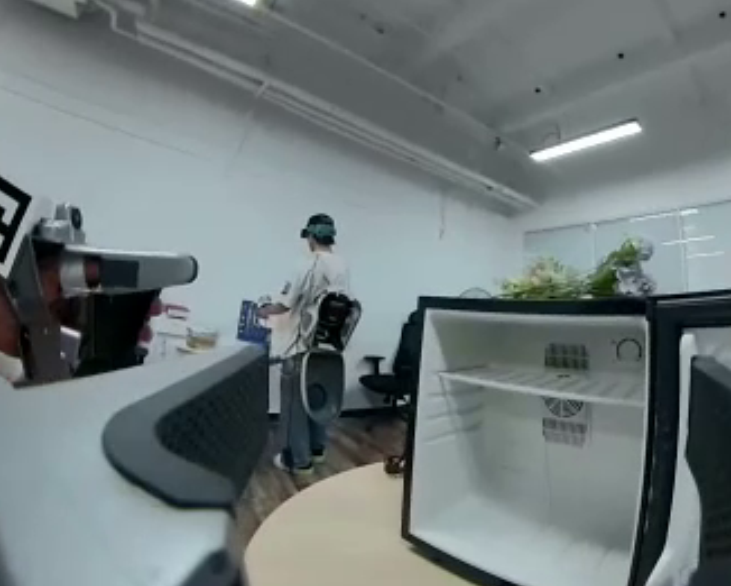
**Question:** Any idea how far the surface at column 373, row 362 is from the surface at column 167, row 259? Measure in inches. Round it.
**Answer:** 144

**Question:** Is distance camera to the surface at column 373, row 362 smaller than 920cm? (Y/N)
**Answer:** Y

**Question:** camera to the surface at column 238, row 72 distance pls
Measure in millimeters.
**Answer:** 2560

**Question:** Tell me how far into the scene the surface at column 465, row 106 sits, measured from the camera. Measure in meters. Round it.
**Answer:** 4.03

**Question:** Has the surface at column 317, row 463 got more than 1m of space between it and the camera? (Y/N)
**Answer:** Y

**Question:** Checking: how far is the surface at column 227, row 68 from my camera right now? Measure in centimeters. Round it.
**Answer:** 249

